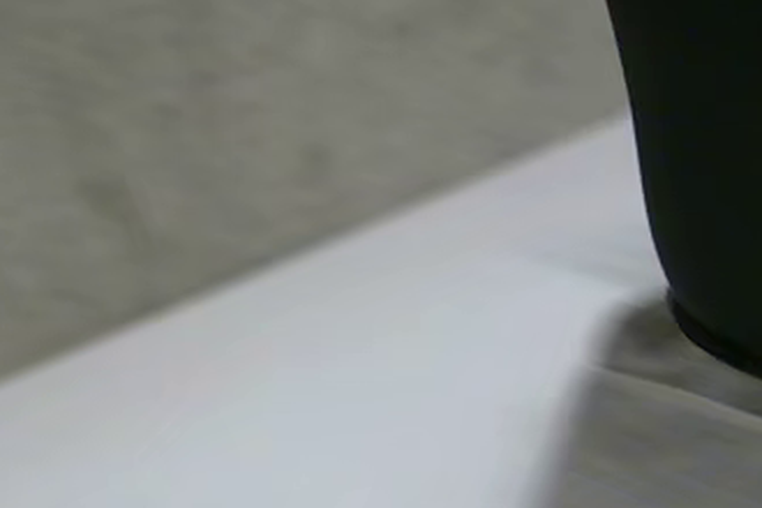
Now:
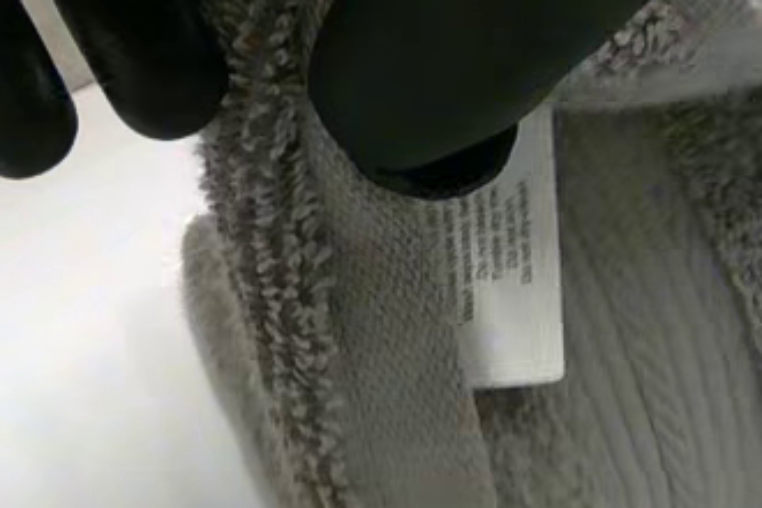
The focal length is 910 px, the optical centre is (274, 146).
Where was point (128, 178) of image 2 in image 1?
out of view
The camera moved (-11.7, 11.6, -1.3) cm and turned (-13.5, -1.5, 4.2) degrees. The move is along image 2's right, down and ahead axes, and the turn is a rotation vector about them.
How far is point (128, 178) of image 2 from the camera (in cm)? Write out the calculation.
In image 1: out of view, so can't triangulate
Depth ≈ 53.1 cm
